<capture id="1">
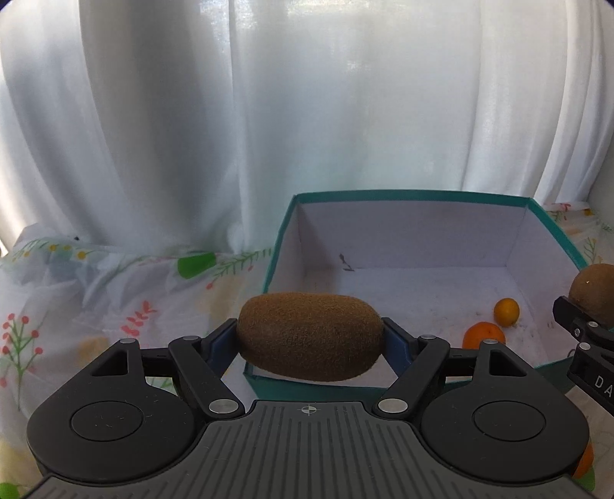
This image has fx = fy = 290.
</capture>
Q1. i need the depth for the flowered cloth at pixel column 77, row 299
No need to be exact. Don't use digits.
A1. Twenty-nine centimetres.

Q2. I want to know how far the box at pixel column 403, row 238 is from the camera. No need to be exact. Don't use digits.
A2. Thirty-two centimetres.

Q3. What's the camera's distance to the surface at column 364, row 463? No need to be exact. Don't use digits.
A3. Four centimetres.

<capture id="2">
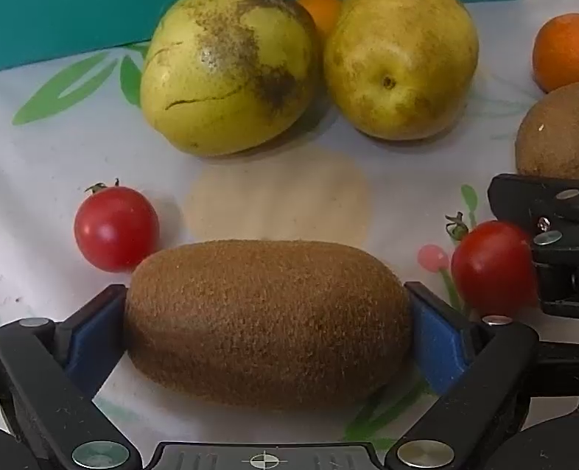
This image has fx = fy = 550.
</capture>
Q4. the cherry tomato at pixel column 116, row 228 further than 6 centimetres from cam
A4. Yes.

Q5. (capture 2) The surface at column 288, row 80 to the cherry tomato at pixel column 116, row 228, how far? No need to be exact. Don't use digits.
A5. Seven centimetres.

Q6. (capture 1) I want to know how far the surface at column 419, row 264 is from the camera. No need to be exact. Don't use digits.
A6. Thirty-four centimetres.

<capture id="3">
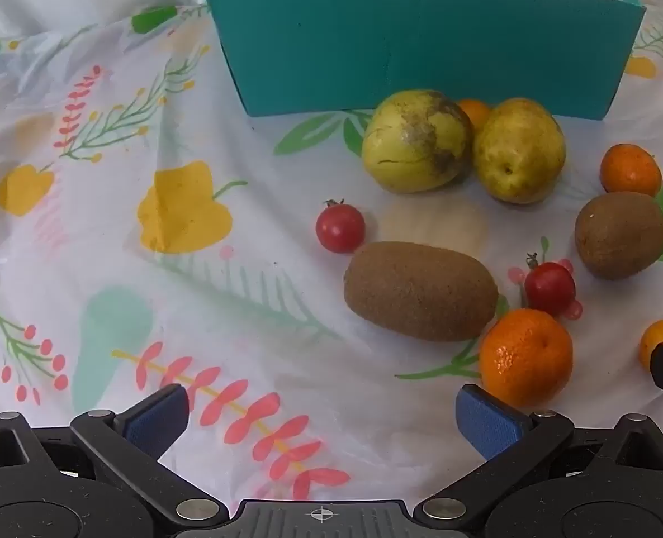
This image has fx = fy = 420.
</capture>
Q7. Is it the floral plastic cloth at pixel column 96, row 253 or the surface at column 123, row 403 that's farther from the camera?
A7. The floral plastic cloth at pixel column 96, row 253.

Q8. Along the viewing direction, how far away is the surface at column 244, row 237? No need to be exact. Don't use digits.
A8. Twenty-five centimetres.

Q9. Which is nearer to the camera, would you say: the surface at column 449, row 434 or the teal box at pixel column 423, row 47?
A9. The surface at column 449, row 434.

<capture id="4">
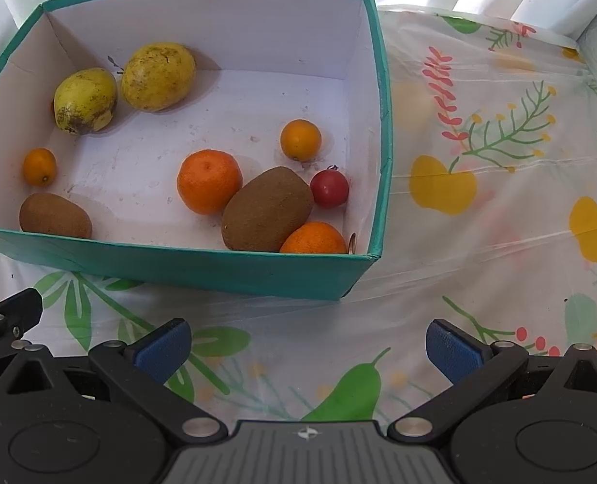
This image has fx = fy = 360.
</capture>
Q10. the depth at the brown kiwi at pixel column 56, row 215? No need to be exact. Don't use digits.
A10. Twenty-two centimetres.

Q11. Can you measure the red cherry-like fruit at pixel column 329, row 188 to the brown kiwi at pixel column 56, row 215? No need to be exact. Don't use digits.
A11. Twenty centimetres.

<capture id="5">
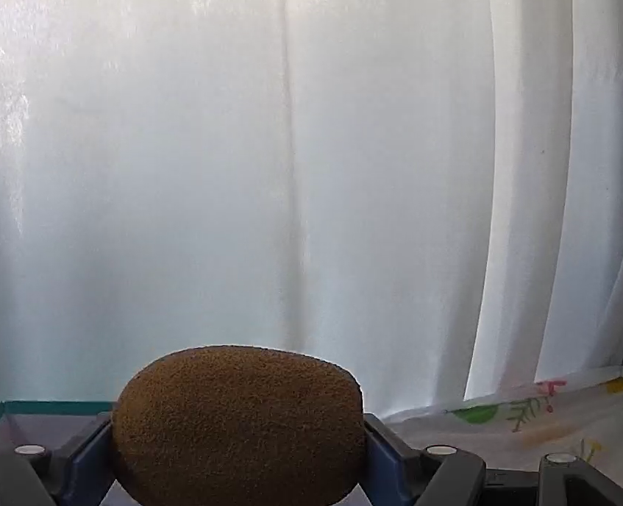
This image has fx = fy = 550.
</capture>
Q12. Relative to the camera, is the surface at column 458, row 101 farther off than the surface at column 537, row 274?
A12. No.

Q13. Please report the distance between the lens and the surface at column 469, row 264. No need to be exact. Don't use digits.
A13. Forty-nine centimetres.

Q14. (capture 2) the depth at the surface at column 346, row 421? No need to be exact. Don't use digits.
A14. Fifteen centimetres.

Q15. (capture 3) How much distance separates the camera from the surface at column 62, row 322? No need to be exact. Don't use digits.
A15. Twenty-three centimetres.

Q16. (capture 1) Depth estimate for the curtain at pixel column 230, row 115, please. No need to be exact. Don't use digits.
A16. Twenty-eight centimetres.

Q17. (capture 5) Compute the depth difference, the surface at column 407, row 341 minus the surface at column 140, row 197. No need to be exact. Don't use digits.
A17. Nine centimetres.

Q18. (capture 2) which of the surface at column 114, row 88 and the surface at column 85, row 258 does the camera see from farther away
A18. The surface at column 114, row 88.

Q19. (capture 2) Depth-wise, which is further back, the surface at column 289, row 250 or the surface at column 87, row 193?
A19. The surface at column 87, row 193.

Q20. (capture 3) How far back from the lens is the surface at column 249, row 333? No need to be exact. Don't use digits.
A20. Twenty-two centimetres.

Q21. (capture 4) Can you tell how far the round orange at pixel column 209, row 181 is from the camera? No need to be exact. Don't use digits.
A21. Twenty-three centimetres.

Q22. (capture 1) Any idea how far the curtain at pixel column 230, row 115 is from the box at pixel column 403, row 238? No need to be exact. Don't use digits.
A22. Twenty-four centimetres.

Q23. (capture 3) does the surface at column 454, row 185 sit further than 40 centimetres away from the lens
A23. No.

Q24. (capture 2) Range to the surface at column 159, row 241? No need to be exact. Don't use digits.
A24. Eighteen centimetres.

